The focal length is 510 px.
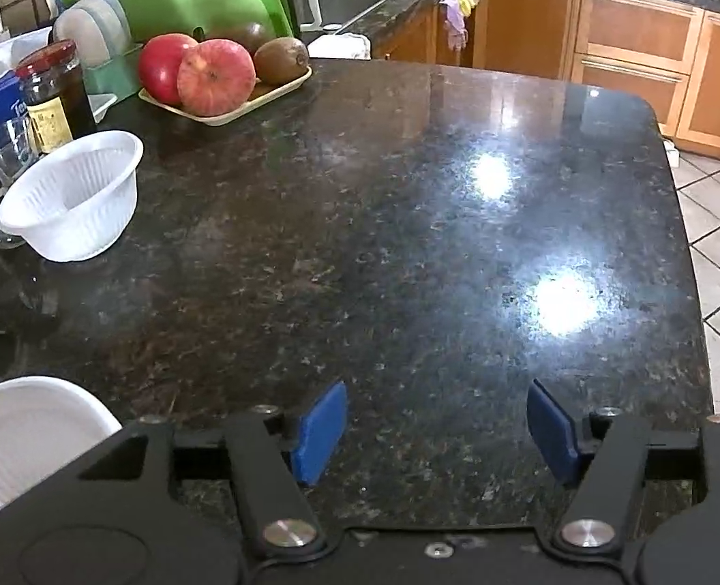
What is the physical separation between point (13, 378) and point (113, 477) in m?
0.270

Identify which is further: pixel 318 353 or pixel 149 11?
pixel 149 11

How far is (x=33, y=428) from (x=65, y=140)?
1.034 ft

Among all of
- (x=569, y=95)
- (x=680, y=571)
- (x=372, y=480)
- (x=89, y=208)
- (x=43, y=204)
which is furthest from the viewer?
(x=569, y=95)

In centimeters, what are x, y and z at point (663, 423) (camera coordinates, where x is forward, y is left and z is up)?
(21.5, -14.8, -6.8)

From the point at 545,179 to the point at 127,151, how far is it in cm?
32.8

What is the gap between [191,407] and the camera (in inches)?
9.96

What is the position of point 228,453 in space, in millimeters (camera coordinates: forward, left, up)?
(82, 23, -27)

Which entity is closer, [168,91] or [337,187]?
[337,187]

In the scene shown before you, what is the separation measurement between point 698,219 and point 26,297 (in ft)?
7.377

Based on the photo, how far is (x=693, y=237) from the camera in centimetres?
171.9

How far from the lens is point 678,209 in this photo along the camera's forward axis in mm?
333

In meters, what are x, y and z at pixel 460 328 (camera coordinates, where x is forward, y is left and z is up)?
(0.275, -0.055, -0.020)

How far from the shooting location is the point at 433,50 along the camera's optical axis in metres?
1.709

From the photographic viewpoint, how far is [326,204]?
36.7cm

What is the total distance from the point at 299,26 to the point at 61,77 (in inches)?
15.95

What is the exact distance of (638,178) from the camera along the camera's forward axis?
363mm

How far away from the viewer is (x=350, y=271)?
1.030 ft

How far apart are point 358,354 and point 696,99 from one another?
2.544 metres

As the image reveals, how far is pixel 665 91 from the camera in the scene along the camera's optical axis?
6.616 feet

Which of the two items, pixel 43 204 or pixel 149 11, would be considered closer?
pixel 43 204

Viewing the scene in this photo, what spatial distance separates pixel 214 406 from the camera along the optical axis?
0.829 ft

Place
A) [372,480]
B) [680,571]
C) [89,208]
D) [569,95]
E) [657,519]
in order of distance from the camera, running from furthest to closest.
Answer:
1. [569,95]
2. [89,208]
3. [372,480]
4. [657,519]
5. [680,571]
